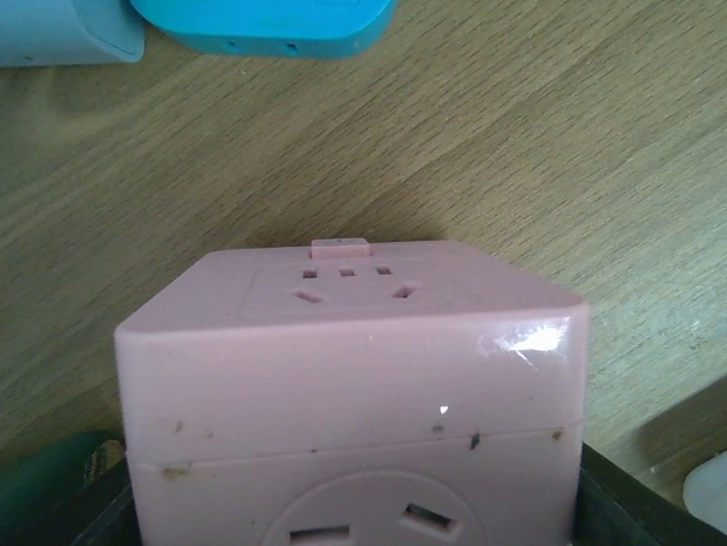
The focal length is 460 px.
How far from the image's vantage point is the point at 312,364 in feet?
0.178

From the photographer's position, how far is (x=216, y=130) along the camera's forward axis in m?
0.110

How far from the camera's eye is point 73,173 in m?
0.112

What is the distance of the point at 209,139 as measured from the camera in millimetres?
110

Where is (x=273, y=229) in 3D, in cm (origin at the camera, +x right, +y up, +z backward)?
(-2.2, 1.1, -11.4)

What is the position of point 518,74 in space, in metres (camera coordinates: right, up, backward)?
(0.036, 0.046, -0.106)

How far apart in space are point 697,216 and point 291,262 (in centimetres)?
9.8

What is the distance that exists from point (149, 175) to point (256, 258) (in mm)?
40

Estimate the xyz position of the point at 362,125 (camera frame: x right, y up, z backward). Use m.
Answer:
(0.000, 0.035, -0.109)

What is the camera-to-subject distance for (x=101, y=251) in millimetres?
116

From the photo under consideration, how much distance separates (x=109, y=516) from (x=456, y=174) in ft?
0.307

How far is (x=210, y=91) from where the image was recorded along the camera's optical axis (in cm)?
10.8

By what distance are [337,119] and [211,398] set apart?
0.076 metres

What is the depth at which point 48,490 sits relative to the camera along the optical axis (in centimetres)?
9.9

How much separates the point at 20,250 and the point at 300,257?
0.077 metres

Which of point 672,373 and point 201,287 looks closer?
point 201,287

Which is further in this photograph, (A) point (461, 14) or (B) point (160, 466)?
(A) point (461, 14)

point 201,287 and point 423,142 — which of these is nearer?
point 201,287

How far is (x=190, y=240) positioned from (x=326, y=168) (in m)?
0.039

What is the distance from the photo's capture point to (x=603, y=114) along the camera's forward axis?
107 mm

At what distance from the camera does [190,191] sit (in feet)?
0.370
